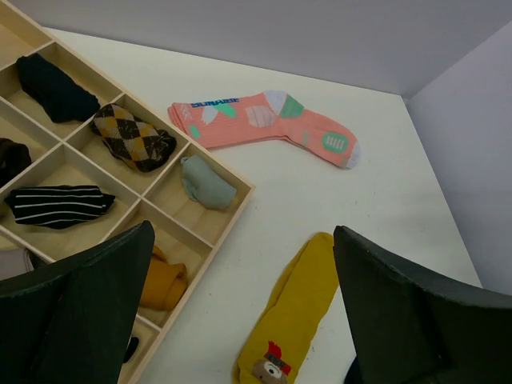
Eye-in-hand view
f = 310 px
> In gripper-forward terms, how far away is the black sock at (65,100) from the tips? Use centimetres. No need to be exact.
25
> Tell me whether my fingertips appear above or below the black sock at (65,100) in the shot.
below
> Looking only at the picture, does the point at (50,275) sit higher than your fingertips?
no
